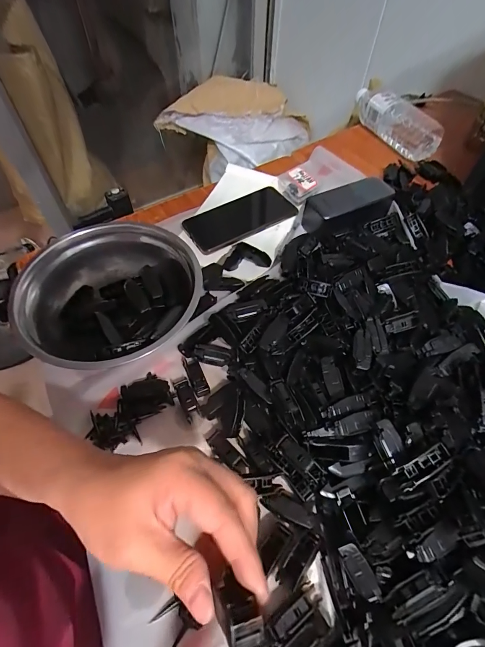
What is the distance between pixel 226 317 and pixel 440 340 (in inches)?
9.03

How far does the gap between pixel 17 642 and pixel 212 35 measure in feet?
4.420

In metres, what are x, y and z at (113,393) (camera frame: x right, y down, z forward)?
(-0.139, 0.076, 0.359)

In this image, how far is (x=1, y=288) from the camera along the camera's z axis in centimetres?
109.5

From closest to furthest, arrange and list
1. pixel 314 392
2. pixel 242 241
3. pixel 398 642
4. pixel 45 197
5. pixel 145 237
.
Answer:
pixel 398 642 → pixel 314 392 → pixel 145 237 → pixel 242 241 → pixel 45 197

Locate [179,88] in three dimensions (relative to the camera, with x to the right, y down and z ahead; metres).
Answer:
(-0.237, -0.883, 1.251)

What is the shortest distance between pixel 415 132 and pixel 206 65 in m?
0.799

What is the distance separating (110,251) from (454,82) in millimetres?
846

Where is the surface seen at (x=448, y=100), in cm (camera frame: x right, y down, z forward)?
(40.9, -44.4, 66.2)

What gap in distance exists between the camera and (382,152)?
58.8cm

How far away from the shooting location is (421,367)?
1.096 feet

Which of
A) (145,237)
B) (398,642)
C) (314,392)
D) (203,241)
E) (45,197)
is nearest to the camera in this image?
(398,642)

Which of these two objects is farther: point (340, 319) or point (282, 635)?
point (340, 319)

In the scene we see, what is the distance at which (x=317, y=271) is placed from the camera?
41.3 cm

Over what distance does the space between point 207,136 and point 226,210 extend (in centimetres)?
67.4

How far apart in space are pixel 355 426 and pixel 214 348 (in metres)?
0.166

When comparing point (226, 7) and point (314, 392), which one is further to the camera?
point (226, 7)

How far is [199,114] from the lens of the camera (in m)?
1.029

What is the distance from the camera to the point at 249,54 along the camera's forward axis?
41.72 inches

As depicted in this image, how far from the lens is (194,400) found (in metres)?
0.354

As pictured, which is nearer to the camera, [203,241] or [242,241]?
[242,241]

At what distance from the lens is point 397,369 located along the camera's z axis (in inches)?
13.27

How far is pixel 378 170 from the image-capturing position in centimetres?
57.3
